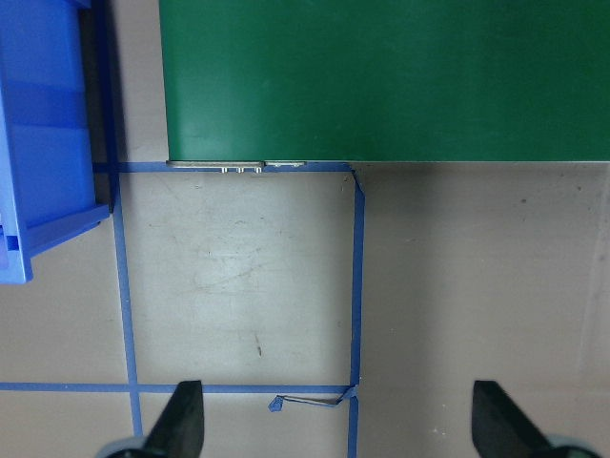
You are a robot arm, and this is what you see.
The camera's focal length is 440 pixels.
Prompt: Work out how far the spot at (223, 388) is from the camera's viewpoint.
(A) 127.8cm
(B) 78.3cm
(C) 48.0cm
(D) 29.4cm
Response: C

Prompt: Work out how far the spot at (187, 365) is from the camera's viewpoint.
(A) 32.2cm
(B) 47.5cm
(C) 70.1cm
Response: B

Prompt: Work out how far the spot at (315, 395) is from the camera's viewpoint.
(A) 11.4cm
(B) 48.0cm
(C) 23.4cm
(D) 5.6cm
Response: B

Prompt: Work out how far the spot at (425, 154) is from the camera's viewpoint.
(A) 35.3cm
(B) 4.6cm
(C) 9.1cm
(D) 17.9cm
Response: A

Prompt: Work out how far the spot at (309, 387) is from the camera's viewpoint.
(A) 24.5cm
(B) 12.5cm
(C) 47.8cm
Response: C

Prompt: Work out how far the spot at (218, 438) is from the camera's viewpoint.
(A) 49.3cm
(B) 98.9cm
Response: A

